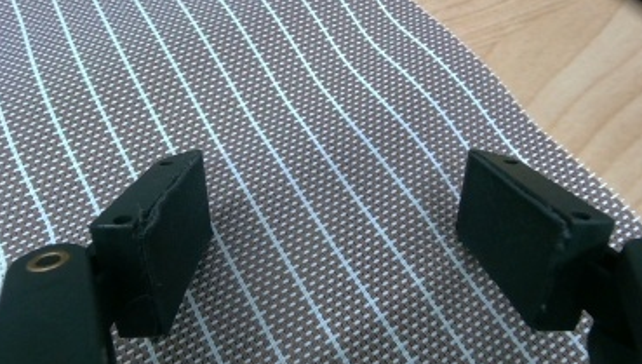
Work out how far point <394, 162> is from the camera's viewpoint. (in millimetres) A rough figure will do. Leave out the unit. Answer: 116
Distance of point <380, 195> relative to point <20, 93> (millimetres)? A rough figure will do. Leave out the unit. Answer: 120
Can you tell how far point <380, 195> is from the camera (millimetres)? A rough figure will do. Leave out the unit. Answer: 111
